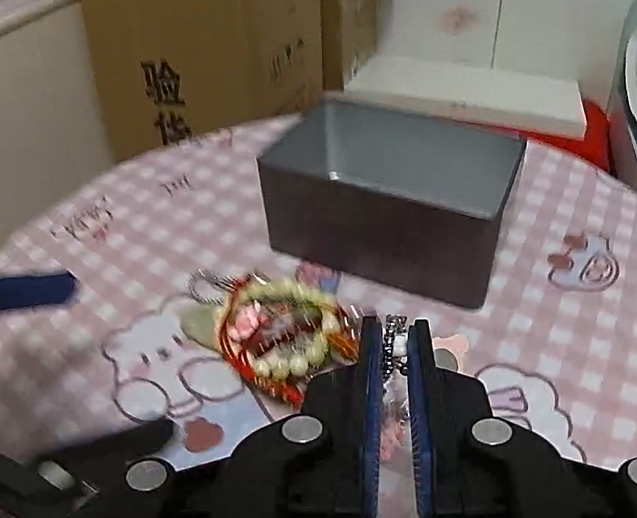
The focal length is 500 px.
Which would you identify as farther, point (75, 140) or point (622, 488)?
point (75, 140)

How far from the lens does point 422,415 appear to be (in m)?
0.09

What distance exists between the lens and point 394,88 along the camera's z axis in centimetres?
124.1

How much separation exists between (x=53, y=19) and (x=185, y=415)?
38.88 inches

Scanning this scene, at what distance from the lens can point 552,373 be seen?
0.778 feet

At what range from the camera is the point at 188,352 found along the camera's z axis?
0.879 feet

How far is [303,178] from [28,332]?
20.0cm

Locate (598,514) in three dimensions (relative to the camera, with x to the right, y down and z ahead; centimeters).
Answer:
(4.1, 4.1, 6.1)

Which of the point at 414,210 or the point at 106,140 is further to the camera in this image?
the point at 106,140

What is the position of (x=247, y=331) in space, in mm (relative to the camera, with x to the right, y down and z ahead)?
(-37, 37, 256)

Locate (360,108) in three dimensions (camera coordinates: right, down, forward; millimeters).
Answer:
(27, -102, 331)

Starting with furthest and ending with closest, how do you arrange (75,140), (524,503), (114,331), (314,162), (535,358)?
(75,140) → (314,162) → (114,331) → (535,358) → (524,503)

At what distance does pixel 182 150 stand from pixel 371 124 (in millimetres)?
184

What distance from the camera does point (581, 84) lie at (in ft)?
4.18

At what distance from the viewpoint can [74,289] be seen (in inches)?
8.84

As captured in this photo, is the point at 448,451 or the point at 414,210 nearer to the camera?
the point at 448,451

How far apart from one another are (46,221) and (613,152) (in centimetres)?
131.7

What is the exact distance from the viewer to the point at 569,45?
1.22m

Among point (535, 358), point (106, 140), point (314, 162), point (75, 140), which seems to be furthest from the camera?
point (106, 140)

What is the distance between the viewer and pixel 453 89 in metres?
1.23

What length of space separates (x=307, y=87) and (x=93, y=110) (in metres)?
0.52

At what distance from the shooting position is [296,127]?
31.1cm

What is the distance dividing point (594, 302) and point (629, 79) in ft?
3.65
